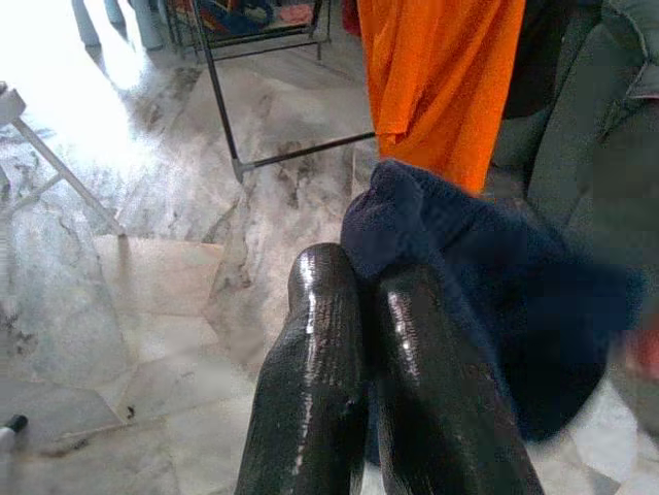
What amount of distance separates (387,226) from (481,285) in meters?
0.041

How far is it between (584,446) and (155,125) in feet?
4.480

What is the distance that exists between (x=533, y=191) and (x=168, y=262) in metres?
0.900

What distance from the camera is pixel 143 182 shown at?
44.27 inches

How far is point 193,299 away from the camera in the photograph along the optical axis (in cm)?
89.4

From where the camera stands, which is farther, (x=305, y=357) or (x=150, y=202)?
(x=150, y=202)

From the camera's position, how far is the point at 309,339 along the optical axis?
0.064 meters

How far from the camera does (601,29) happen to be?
0.783 m

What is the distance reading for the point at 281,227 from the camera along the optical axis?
103.2 centimetres

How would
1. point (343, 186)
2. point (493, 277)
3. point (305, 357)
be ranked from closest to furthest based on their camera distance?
1. point (305, 357)
2. point (493, 277)
3. point (343, 186)

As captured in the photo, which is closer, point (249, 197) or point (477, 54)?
point (477, 54)

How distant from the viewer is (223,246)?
98.6 cm

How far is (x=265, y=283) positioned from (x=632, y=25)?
32.90 inches

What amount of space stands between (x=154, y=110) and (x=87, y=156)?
0.274m

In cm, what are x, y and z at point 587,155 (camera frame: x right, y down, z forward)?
(51.4, -18.4, 83.7)

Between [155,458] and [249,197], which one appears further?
[249,197]

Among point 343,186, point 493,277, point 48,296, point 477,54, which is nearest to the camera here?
point 493,277

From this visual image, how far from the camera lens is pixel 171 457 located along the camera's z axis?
27.79 inches

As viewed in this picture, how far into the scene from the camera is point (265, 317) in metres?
0.876

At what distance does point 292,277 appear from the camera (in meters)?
0.083

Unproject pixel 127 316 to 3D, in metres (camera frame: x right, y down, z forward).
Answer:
(-0.424, 0.143, 0.863)

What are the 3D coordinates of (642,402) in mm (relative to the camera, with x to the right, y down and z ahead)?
(610, 307, 820)

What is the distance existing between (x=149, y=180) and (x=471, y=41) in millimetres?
880
